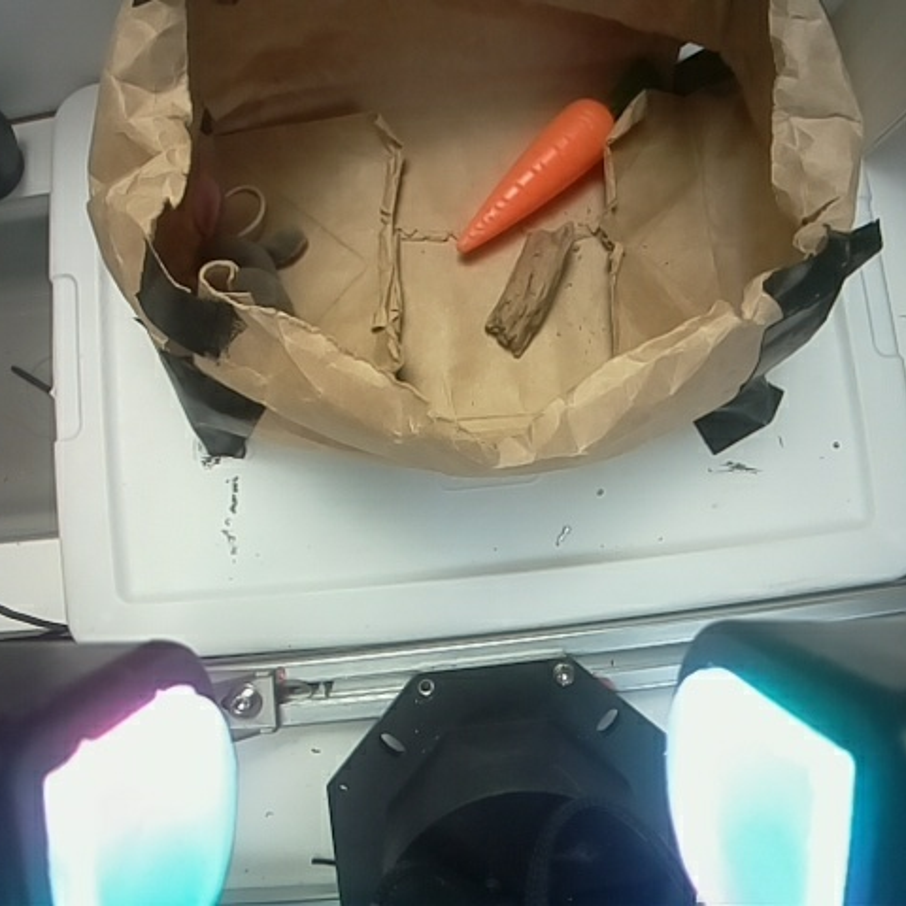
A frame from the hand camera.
Could a parallel gripper set to 5.1 centimetres close around the carrot located at (567, 150)?
Options: No | Yes
=> Yes
how long the carrot located at (567, 150) is?
Options: 2.7 centimetres | 17.3 centimetres | 5.0 centimetres | 9.3 centimetres
=> 9.3 centimetres
